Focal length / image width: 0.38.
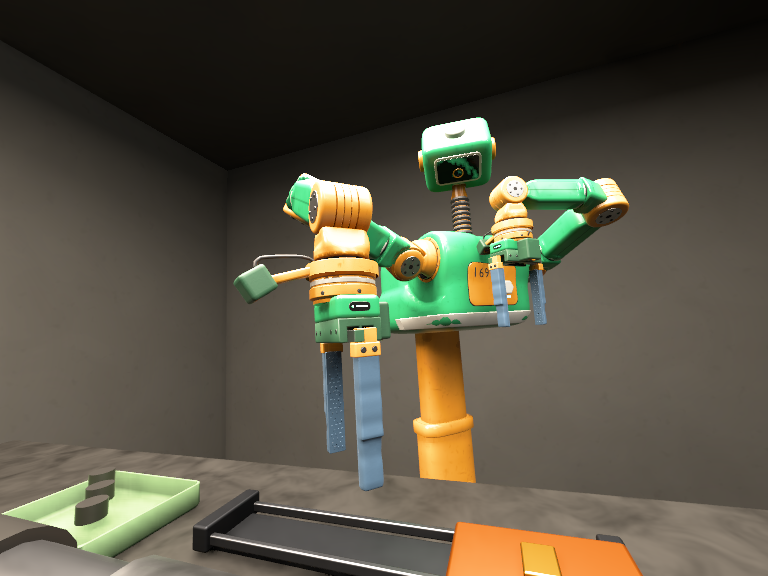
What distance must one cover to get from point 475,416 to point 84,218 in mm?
2499

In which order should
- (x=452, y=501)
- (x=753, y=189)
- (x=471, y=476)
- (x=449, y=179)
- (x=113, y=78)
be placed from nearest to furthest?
(x=452, y=501) → (x=449, y=179) → (x=471, y=476) → (x=753, y=189) → (x=113, y=78)

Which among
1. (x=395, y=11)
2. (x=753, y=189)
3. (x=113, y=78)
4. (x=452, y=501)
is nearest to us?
(x=452, y=501)

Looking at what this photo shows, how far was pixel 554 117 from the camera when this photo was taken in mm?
1928

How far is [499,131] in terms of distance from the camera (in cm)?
202.9

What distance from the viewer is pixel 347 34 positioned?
158.2 cm

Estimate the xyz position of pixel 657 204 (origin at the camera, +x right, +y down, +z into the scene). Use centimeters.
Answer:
(148.0, -45.2, 170.6)

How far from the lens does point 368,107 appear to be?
2.105 meters

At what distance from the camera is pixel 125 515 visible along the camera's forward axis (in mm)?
404

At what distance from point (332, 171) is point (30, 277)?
5.896 ft

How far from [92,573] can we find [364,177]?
2.340 metres

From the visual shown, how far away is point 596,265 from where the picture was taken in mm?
1769

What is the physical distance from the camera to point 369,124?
7.473 ft

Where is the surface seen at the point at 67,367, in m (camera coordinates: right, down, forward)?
(-1.621, 0.407, 1.614)

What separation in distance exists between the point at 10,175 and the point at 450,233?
2.123 meters

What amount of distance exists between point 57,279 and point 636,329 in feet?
9.927

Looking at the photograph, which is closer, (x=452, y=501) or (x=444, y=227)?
(x=452, y=501)

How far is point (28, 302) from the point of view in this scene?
59.18 inches

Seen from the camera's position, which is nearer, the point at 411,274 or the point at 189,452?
the point at 411,274

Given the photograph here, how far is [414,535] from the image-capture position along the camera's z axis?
320 millimetres

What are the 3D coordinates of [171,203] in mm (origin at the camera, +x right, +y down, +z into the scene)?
(-1515, -602, 2247)

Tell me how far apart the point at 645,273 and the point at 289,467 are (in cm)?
198.2
